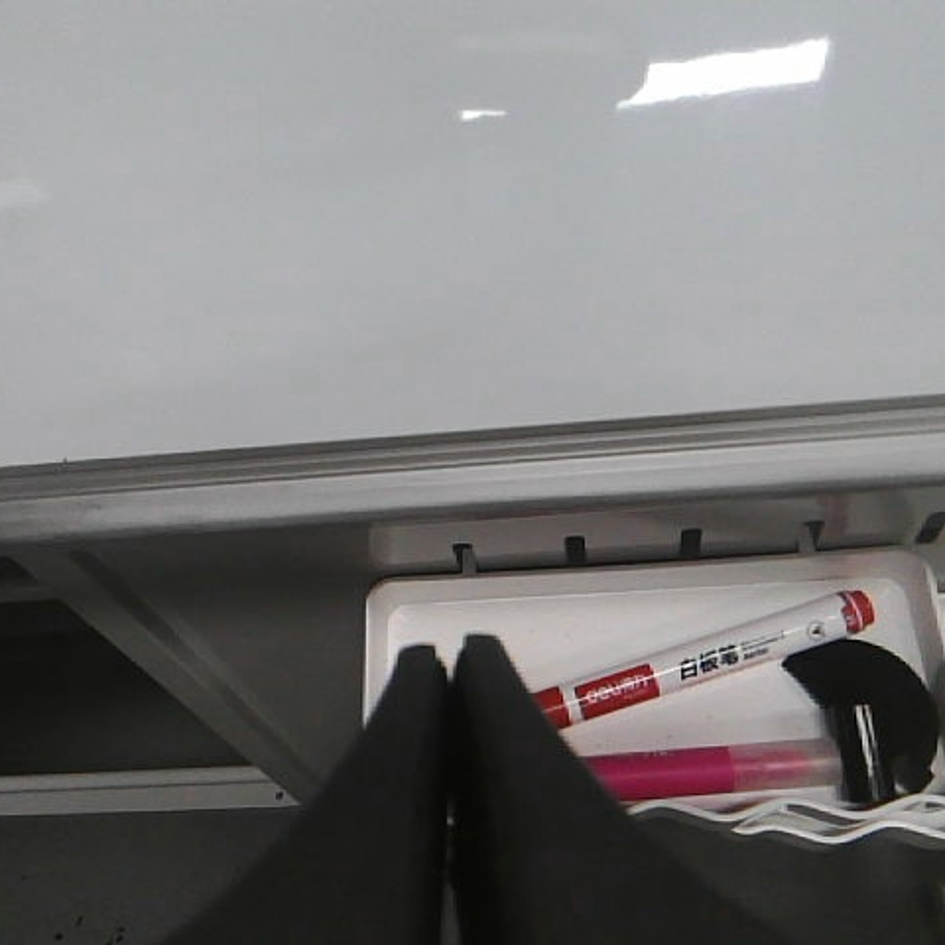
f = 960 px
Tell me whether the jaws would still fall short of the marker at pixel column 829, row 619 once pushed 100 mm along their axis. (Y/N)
Y

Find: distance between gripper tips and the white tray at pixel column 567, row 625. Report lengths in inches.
It's 9.5 in.

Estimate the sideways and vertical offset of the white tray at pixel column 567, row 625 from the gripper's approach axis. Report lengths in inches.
Shift 1.7 in to the right and 4.4 in down.

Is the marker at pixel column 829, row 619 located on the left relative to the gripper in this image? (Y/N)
N

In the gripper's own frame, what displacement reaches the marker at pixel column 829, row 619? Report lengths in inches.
Using the gripper's own axes, the move from the fingertips to the marker at pixel column 829, row 619 is 5.2 in to the right, 4.0 in down and 7.7 in forward.

